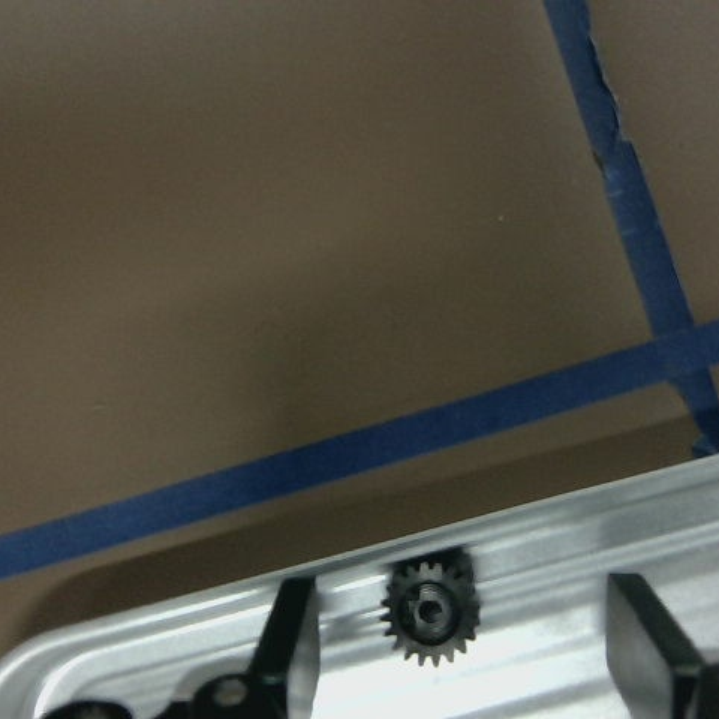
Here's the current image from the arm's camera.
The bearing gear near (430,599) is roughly 2.0 cm across.
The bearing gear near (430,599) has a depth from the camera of 15.1 cm.
